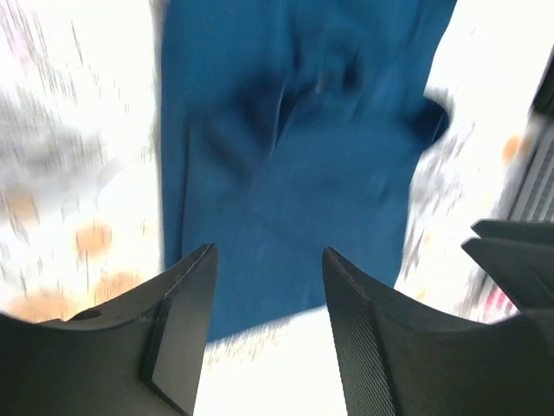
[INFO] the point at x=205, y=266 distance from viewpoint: 12.3 cm
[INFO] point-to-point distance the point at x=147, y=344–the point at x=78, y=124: 13.4 cm
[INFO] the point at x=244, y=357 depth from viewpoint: 28.0 cm
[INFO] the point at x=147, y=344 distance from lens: 6.7 cm
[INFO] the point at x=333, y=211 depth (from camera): 24.6 cm
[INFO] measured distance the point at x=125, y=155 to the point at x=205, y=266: 9.0 cm
